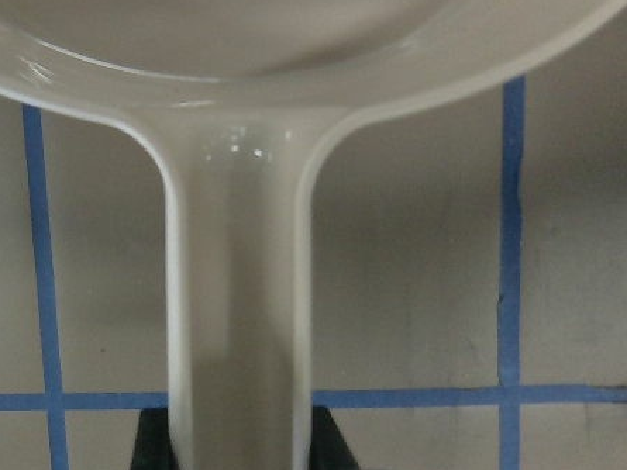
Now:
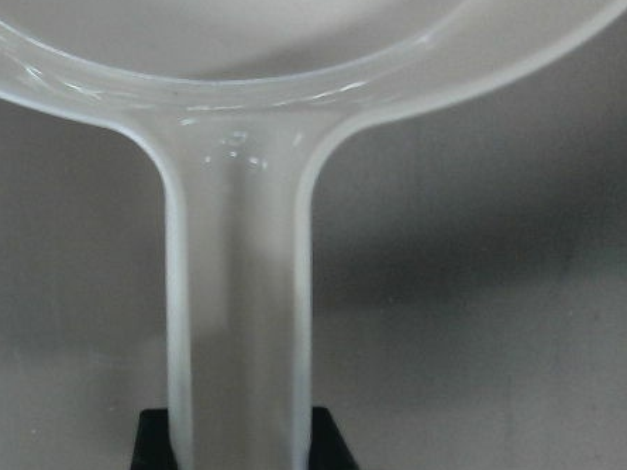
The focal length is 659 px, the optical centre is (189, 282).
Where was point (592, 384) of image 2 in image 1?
[468, 294]
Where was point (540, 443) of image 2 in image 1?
[430, 333]
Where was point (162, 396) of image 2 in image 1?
hidden
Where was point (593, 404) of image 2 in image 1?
[469, 308]
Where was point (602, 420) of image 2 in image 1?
[475, 320]
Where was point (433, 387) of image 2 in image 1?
[355, 286]
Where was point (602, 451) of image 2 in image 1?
[476, 343]
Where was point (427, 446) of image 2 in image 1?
[350, 328]
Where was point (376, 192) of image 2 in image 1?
hidden
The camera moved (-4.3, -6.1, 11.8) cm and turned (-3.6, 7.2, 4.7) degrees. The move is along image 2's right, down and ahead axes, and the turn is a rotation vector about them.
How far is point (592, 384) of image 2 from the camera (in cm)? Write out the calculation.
In image 1: (468, 294)
Lens distortion: small
With the camera's turn undone = (468, 294) rotated by (3.6, -7.2, -4.7) degrees = (374, 234)
Shift in x = 374 − 592 = -218 px
Pixels from centre = 374 − 189 = 185 px
Depth = (focal length × move right − pixels from centre × move ahead) ÷ shift = (659 × (-4.3) − 185 × 11.8) ÷ (-218) = (-2833.7 − 2183) ÷ (-218) = -5016.7 ÷ (-218) = 23.0 cm
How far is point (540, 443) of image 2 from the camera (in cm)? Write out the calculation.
In image 1: (430, 333)
Lens distortion: small
With the camera's turn undone = (430, 333) rotated by (3.6, -7.2, -4.7) degrees = (341, 275)
Shift in x = 341 − 540 = -199 px
Pixels from centre = 341 − 189 = 152 px
Depth = (focal length × move right − pixels from centre × move ahead) ÷ shift = (659 × (-4.3) − 152 × 11.8) ÷ (-199) = (-2833.7 − 1793.6) ÷ (-199) = -4627.3 ÷ (-199) = 23.3 cm
